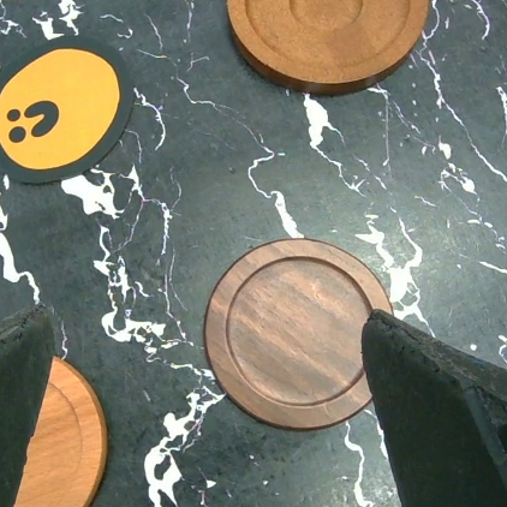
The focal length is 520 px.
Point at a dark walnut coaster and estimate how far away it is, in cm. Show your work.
Position in the image: (296, 297)
Edge pixels: (273, 424), (313, 241)
Apparent size = sqrt((313 - 273)^2 + (424 - 241)^2) = 187 px
Physical size: about 8.8 cm
Distance from the camera = focal length * physical size / apparent size = 520 * 8.8 / 187 = 24.5 cm
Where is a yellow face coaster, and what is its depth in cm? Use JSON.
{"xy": [63, 95], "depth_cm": 28.6}
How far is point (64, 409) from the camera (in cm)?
23.9
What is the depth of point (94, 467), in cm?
23.2
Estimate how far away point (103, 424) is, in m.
0.240
